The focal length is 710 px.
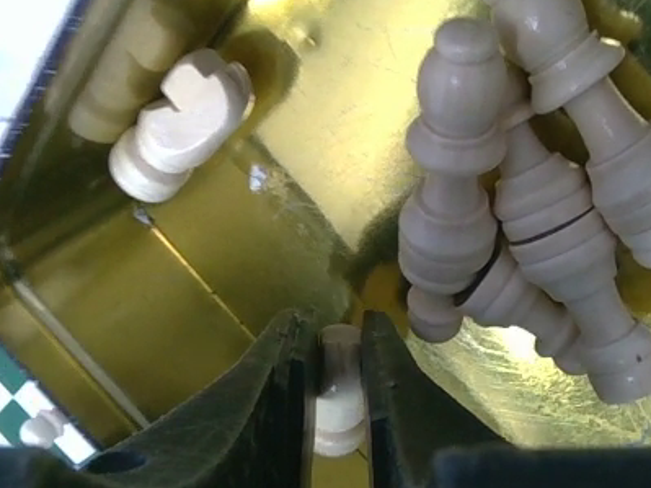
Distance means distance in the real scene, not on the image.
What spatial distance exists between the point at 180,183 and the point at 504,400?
0.280ft

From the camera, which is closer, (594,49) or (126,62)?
(594,49)

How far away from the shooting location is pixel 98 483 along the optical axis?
0.041 metres

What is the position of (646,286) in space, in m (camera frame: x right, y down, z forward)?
(0.057, 0.008, 0.123)

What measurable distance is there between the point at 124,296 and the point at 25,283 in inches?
0.90

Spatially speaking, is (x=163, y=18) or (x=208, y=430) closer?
(x=208, y=430)

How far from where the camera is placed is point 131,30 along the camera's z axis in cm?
11.3

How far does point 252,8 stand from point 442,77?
0.185ft

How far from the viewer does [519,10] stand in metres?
0.097

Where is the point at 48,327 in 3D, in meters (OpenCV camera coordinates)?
(-0.059, 0.018, 0.153)

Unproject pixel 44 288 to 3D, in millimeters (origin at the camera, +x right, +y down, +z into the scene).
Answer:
(-60, 9, 156)

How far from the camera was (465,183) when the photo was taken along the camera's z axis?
0.107 m

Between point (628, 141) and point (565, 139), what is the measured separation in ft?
0.039

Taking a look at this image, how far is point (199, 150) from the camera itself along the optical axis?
0.143 m

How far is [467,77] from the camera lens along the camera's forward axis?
9.5 centimetres

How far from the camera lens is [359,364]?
136 millimetres

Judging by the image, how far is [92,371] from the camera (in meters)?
0.155

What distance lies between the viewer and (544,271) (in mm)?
112

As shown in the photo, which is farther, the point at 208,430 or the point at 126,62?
the point at 126,62

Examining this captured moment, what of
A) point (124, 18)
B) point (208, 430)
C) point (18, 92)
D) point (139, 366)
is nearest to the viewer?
point (208, 430)

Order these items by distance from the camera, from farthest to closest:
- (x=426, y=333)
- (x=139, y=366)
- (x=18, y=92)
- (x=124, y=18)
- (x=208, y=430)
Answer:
(x=18, y=92)
(x=139, y=366)
(x=426, y=333)
(x=124, y=18)
(x=208, y=430)

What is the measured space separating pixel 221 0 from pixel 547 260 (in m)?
0.075
